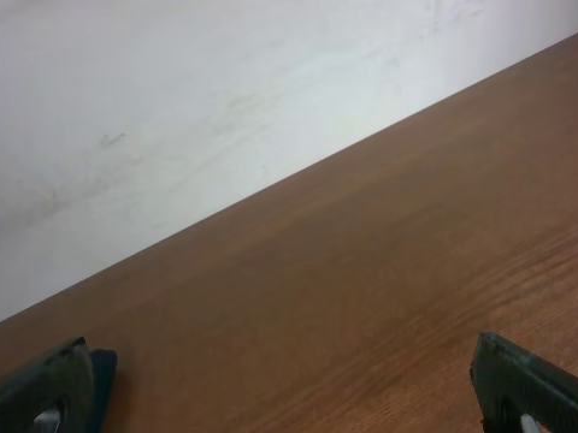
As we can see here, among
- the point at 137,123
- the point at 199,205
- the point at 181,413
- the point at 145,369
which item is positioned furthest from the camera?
the point at 199,205

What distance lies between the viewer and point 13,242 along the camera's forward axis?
0.554 meters

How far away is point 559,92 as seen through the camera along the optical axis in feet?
1.799

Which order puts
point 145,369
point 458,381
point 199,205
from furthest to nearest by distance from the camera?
point 199,205 > point 145,369 > point 458,381

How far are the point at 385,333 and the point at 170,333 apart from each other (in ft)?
0.747

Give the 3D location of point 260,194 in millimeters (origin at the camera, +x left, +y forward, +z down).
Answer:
(46, 631, -36)

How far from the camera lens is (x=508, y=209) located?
0.379 meters

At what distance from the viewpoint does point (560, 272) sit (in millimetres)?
296

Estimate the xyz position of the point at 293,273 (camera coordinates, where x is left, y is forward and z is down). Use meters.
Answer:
(-0.004, 0.419, 0.061)

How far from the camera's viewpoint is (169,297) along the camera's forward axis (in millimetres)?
470

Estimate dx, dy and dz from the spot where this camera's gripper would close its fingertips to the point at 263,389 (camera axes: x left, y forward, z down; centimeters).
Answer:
(1.9, 21.1, 10.2)

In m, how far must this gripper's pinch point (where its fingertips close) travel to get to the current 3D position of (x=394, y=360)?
0.217

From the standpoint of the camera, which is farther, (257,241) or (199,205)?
(199,205)

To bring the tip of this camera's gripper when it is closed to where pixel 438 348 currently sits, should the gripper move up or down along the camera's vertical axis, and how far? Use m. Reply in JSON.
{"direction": "down", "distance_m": 0.061}

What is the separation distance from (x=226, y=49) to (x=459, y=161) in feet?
1.139

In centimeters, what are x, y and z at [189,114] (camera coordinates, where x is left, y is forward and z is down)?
(14.4, 56.3, -14.7)

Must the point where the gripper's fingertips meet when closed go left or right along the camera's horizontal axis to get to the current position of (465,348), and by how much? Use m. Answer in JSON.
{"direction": "right", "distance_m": 0.125}

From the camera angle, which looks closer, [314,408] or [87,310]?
[314,408]

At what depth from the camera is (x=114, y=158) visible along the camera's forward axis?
0.554m

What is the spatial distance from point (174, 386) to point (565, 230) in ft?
1.192

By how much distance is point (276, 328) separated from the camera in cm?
35.7

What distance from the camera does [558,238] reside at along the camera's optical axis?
326mm

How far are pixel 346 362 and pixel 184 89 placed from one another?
429 millimetres

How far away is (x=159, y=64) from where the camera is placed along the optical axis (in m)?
0.527

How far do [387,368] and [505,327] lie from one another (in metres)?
0.088

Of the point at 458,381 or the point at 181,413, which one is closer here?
the point at 458,381

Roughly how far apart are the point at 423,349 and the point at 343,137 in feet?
1.417
